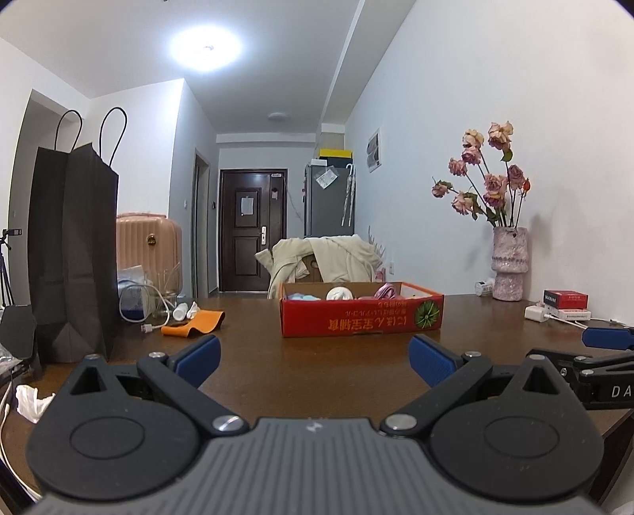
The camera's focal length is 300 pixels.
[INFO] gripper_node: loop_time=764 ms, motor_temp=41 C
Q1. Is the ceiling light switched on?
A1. Yes, it's on.

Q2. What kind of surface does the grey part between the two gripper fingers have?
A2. It is covered in narrow parallel ridges.

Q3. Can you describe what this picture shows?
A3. A gripper with blue-tipped fingers faces a brown table holding a tall black bag, a red open box and a vase of pink flowers, with a room and a dark door behind.

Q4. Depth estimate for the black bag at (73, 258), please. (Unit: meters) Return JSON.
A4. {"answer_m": 0.32}

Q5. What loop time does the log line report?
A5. 764 ms

